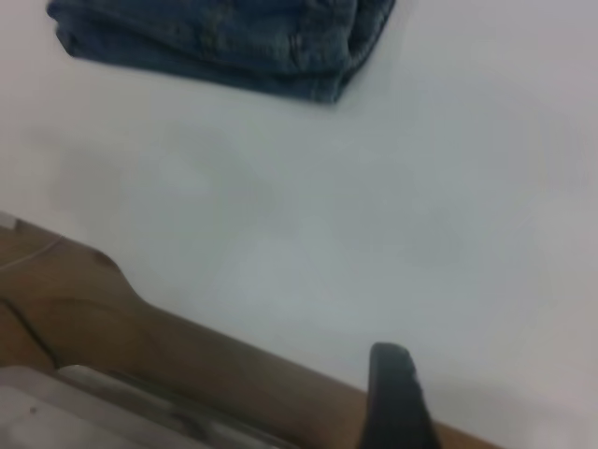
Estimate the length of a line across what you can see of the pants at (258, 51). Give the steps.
Actual size ≈ 26.0 cm
Opposite edges: (66, 51), (371, 51)
Size in the image = 371 - 66 = 305 px
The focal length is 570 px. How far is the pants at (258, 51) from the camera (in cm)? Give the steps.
Depth = focal length · actual size / size in the image = 570 · 26.0 / 305 = 48.6 cm
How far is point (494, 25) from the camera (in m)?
0.470
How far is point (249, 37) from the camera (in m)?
0.448
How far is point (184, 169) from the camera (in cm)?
46.6
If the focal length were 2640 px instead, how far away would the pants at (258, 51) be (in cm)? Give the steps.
Depth = focal length · actual size / size in the image = 2640 · 26.0 / 305 = 225.0 cm
